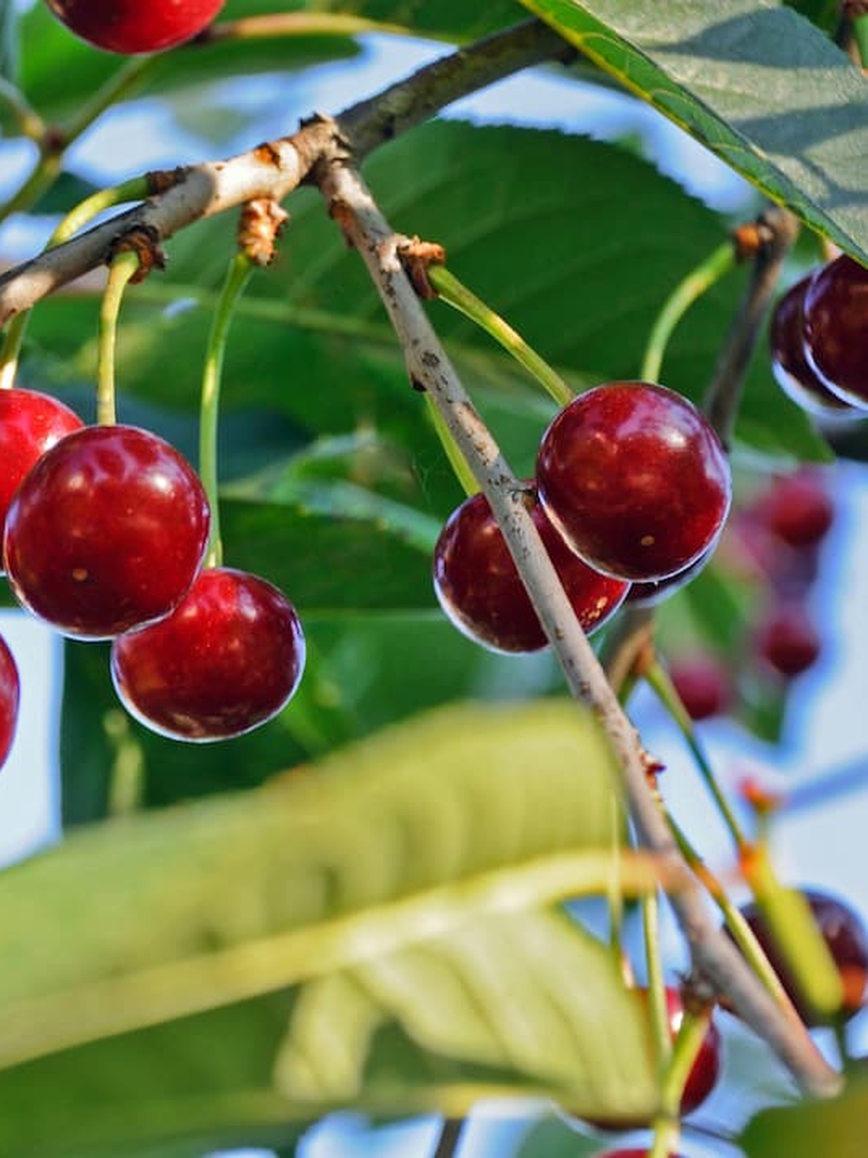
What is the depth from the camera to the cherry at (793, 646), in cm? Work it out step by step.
Edges: (788, 603), (788, 680)
Physical span across the line of sight ~ 4.2 cm
Span in pixels = 680 - 603 = 77 px
Focal length ~ 4770 px
Depth = focal length * physical span / span in pixels = 4770 * 4.2 / 77 = 260.2 cm
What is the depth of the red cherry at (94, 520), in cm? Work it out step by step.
Edges: (106, 425), (106, 641)
Physical span across the line of sight ~ 2.0 cm
Span in pixels = 641 - 425 = 216 px
Depth = focal length * physical span / span in pixels = 4770 * 2.0 / 216 = 44.2 cm
